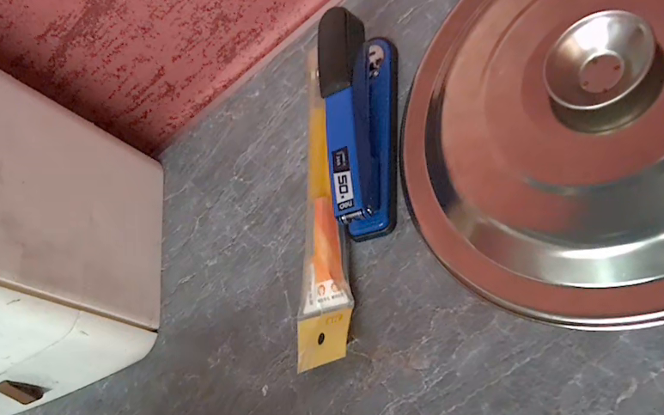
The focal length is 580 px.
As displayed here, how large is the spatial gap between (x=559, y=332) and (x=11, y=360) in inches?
16.48

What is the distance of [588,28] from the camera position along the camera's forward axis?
13.15 inches

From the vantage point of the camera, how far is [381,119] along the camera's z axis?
16.58 inches

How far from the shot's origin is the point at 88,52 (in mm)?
544

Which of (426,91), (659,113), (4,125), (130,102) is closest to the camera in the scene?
(659,113)

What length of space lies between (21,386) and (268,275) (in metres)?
0.260

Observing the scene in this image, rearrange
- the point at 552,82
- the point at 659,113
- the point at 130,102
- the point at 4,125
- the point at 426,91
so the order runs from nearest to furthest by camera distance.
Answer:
the point at 659,113 → the point at 552,82 → the point at 426,91 → the point at 4,125 → the point at 130,102

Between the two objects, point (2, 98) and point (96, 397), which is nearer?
point (2, 98)

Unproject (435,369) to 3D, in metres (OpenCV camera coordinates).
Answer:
(0.063, 0.091, 0.340)

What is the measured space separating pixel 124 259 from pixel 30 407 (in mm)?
209

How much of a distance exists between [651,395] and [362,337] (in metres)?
0.172

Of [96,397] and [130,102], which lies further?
[130,102]

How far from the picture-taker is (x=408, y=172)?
15.80 inches

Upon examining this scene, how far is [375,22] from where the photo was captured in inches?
19.08

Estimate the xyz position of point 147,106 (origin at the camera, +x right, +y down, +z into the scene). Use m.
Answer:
(-0.188, -0.093, 0.603)

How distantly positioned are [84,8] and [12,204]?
176 millimetres

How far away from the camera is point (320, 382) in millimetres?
385

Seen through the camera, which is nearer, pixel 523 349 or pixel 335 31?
pixel 523 349

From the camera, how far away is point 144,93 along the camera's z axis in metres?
0.590

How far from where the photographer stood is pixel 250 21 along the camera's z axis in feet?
1.836

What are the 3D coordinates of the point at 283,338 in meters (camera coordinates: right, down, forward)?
(-0.035, 0.091, 0.418)

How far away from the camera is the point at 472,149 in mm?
366

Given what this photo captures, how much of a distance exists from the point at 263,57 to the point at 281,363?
0.283m
